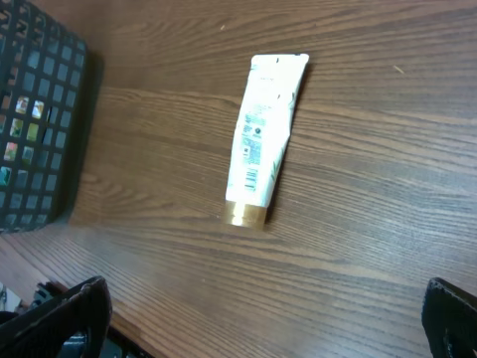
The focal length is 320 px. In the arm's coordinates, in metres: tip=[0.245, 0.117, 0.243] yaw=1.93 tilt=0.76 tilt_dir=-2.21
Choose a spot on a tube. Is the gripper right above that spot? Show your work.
Tube: at (264, 119)
Spot straight below the gripper: (383, 256)
Error right in the picture ≈ -0.117 m
Error up in the picture ≈ 0.151 m
Picture right, in the arm's axes = (cos(yaw), sin(yaw)) = (cos(1.93), sin(1.93)) = (-0.352, 0.936)
Picture up, in the arm's axes = (-sin(yaw), cos(yaw)) = (-0.936, -0.352)
Move = error right · picture right + error up · picture up = -0.117 · (-0.352, 0.936) + 0.151 · (-0.936, -0.352) = (-0.100, -0.163) m
Target = tip + move = (0.245, 0.117) + (-0.100, -0.163) = (0.145, -0.046) m
Distance to move = √((-0.100)² + (-0.163)²) = 0.191 m
Lined up (within 0.02 m)? 0.191 ≥ 0.02, so no
